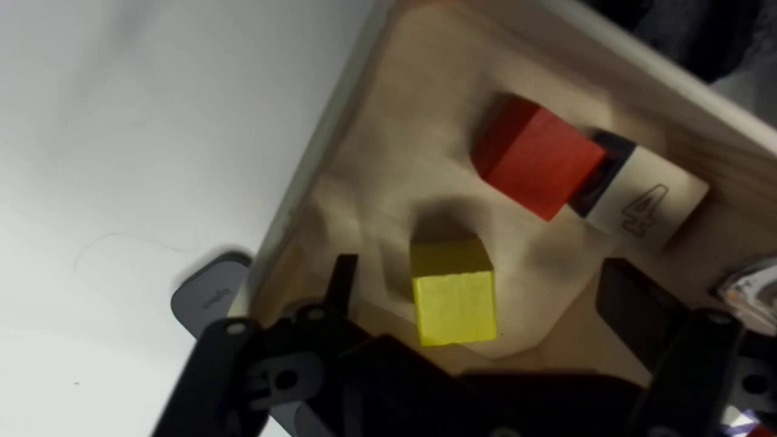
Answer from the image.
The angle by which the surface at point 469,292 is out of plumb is 88 degrees.
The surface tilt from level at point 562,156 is 3 degrees.
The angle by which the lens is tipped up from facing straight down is 21 degrees.
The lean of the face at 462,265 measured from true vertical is 0 degrees.
